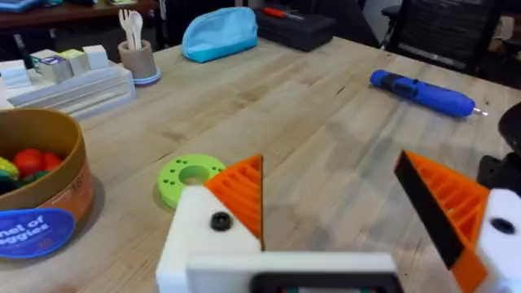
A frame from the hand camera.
Work out which of the screwdriver at pixel (x=440, y=98) and the green disc at pixel (x=192, y=168) is closer to the camera. Answer: The green disc.
Is the width of the screwdriver at pixel (x=440, y=98) above 8.1 cm? (yes/no) Answer: No.
